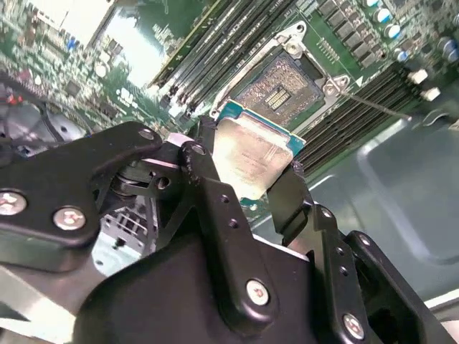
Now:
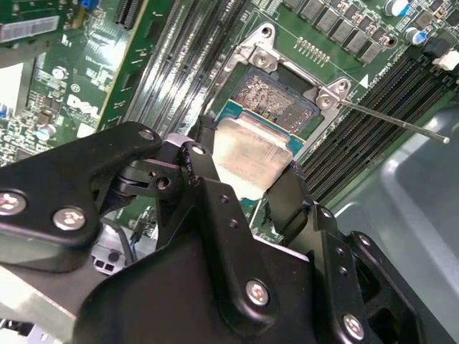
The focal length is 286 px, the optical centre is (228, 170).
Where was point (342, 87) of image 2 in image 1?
[343, 81]
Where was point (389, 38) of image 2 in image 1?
[382, 52]
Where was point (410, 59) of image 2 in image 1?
[393, 71]
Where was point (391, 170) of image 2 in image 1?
[365, 153]
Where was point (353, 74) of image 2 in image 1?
[352, 74]
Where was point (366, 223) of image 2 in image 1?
[341, 189]
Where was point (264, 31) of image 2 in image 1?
[298, 27]
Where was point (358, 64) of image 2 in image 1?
[357, 67]
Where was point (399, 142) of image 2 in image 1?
[373, 133]
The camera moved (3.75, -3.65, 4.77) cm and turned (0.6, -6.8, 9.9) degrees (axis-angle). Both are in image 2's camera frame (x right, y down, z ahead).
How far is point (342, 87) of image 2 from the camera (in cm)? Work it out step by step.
Same point in image 1: (343, 81)
Lens distortion: small
Corrected for the turn = (343, 81) rotated by (-0.6, 6.8, -9.9) degrees = (366, 57)
Disparity in y = 57 - 87 = -30 px
Pixels from centre = 57 - 170 = -113 px
Depth = (focal length * move down - pixels from centre * move ahead) / disparity = (286 * (-3.65) - (-113) * 4.77) / (-30) = (-1043.9 - (-539.01)) / (-30) = -504.89 / (-30) = 16.8 cm
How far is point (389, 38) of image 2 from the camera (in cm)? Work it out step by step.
Same point in image 1: (382, 52)
Lens distortion: small
Corrected for the turn = (382, 52) rotated by (-0.6, 6.8, -9.9) degrees = (403, 18)
Disparity in y = 18 - 38 = -20 px
Pixels from centre = 18 - 170 = -152 px
Depth = (focal length * move down - pixels from centre * move ahead) / disparity = (286 * (-3.65) - (-152) * 4.77) / (-20) = (-1043.9 - (-725.04)) / (-20) = -318.86 / (-20) = 15.9 cm
